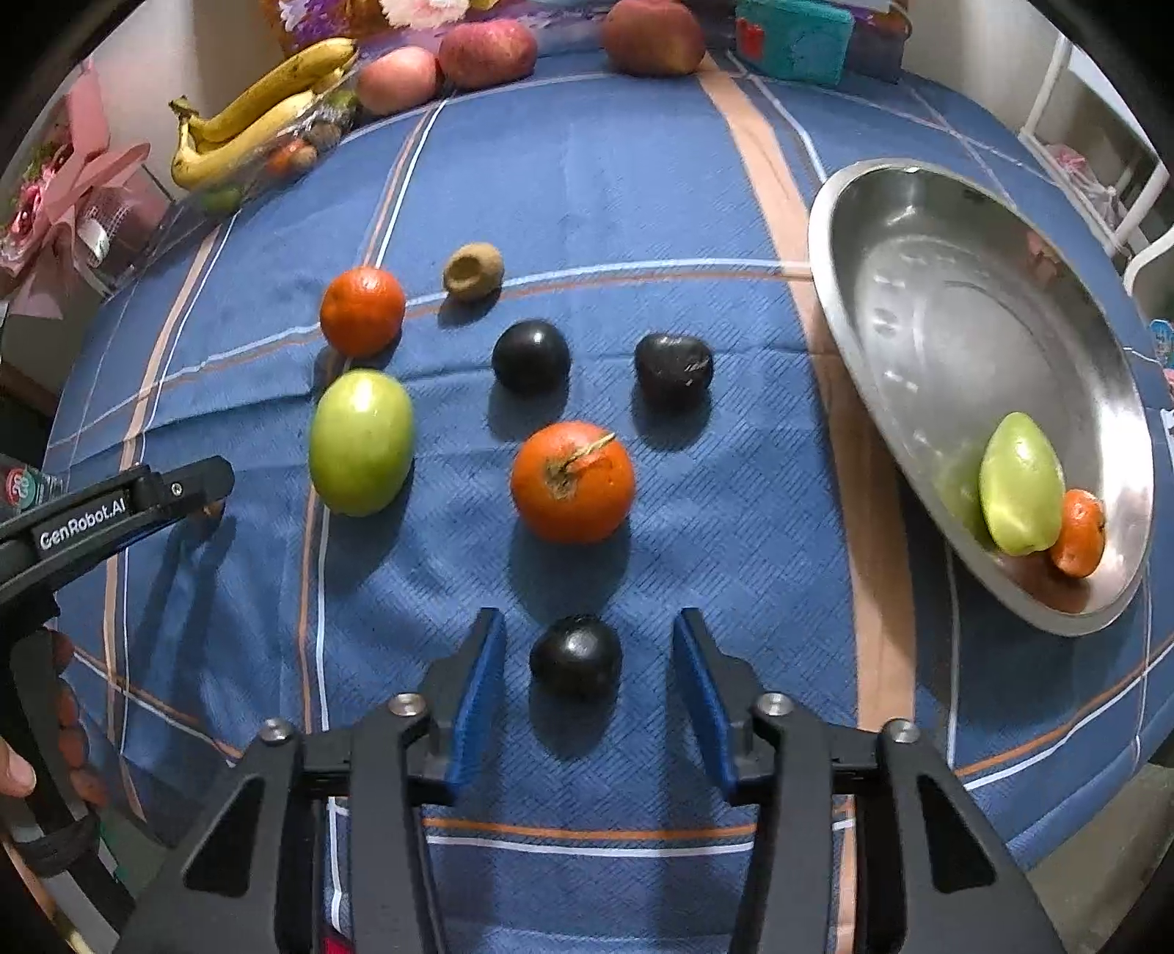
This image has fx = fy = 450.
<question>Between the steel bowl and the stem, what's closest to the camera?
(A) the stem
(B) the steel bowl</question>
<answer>A</answer>
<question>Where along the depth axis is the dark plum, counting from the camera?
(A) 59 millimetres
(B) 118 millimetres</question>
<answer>B</answer>
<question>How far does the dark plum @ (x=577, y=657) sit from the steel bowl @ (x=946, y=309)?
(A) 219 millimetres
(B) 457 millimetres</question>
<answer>A</answer>
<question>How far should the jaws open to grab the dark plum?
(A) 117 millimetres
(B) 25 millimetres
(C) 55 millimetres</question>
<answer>B</answer>
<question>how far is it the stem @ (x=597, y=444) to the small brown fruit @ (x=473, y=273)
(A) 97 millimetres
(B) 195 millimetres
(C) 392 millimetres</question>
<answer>A</answer>
